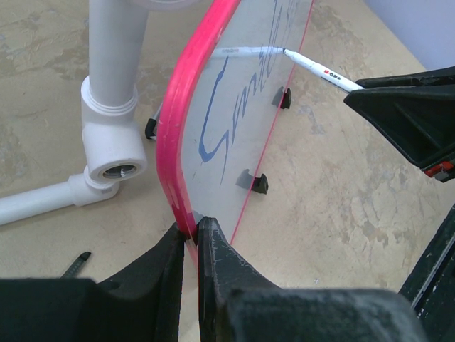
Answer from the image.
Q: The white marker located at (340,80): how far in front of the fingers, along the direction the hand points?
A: 5.6 in
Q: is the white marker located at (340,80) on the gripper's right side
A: yes
